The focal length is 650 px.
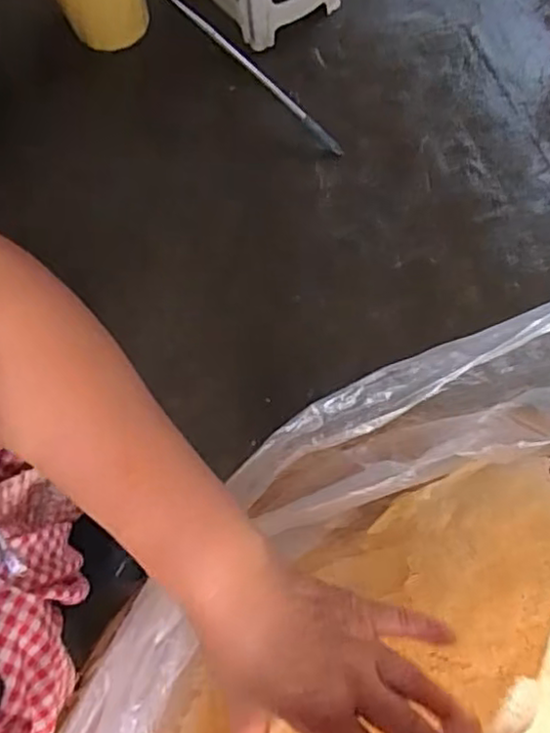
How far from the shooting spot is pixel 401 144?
1.483 m

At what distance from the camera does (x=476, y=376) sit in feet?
1.509

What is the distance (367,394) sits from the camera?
0.437 metres

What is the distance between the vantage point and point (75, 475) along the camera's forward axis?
34.5 centimetres

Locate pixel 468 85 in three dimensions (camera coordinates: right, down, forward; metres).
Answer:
(0.475, -0.689, 1.504)

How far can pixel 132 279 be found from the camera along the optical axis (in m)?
1.469

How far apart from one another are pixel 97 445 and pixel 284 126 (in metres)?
1.342

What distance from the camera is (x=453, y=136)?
1456 millimetres

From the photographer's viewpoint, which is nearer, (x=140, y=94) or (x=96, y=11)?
(x=96, y=11)

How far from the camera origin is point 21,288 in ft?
1.122

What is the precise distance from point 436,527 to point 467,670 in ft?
0.313

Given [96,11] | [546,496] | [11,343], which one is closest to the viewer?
[11,343]

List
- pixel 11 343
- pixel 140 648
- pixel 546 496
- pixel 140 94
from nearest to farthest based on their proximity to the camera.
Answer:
pixel 11 343, pixel 140 648, pixel 546 496, pixel 140 94

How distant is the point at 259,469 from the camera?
459 millimetres

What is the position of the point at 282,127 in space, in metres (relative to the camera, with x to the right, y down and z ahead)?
(0.026, -0.573, 1.531)

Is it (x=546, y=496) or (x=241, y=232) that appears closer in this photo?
(x=546, y=496)

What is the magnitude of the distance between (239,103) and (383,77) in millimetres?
379

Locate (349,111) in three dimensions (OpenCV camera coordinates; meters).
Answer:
(0.203, -0.676, 1.673)

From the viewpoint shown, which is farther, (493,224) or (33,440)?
(493,224)

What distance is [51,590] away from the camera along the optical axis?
0.405 m

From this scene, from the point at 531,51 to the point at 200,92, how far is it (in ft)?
2.886

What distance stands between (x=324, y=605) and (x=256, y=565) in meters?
0.045

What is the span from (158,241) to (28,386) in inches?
46.42
